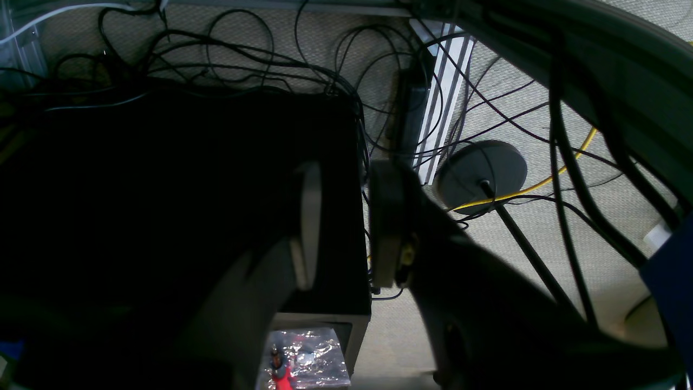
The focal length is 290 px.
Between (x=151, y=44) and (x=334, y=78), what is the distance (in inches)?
13.92

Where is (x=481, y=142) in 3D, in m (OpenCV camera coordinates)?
(0.300, -0.131, 0.685)

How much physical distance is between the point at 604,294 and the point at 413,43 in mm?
1159

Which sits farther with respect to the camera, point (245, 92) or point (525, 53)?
point (245, 92)

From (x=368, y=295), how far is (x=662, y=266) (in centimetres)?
19.0

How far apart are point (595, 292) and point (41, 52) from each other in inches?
66.45

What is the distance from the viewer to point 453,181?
0.737 metres

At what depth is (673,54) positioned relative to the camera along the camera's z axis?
163 mm

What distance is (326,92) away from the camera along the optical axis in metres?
0.608

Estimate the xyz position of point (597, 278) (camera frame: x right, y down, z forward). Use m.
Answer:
(0.855, 0.280, 1.013)

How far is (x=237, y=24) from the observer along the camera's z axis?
53.5 cm

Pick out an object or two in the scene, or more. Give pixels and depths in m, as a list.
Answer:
- black box (189, 190): 0.355 m

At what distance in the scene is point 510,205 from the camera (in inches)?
33.09

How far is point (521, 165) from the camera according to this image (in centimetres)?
71.6

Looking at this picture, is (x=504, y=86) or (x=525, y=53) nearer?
(x=525, y=53)

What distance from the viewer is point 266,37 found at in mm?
548

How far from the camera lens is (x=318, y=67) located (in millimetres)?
578

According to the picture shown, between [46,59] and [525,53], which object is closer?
[525,53]
